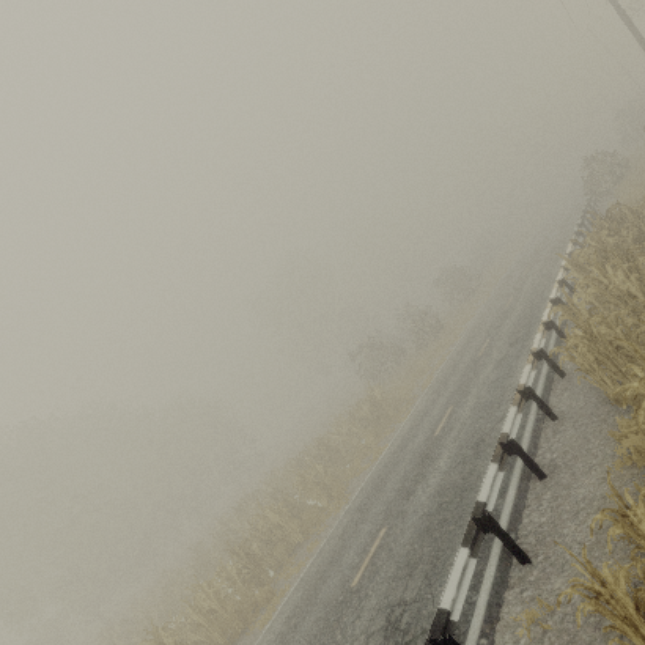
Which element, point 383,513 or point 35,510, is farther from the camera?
point 35,510

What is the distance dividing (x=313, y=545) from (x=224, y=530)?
12925mm

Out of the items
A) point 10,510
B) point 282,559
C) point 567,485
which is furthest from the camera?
point 10,510

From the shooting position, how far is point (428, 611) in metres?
7.27

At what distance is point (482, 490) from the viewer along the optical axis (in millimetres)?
7717

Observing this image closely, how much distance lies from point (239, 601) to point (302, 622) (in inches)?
186

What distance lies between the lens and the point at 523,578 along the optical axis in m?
6.66

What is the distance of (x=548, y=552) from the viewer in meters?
6.76

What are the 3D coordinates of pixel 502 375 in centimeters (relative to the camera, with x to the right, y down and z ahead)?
(536, 162, 1492)

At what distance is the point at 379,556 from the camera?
1016 centimetres

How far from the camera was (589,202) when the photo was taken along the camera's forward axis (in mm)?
31488

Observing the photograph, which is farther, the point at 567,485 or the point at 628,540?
the point at 567,485

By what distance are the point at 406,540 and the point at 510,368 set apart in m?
7.02

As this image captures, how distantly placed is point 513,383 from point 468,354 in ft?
26.2

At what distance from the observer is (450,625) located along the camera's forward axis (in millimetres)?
5757

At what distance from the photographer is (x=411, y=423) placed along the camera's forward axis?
1867 cm

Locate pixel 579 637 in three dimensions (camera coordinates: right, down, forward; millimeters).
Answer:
(2727, 3358, 5182)

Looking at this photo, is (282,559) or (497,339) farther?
(497,339)

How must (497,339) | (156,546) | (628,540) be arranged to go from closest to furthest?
(628,540) < (497,339) < (156,546)
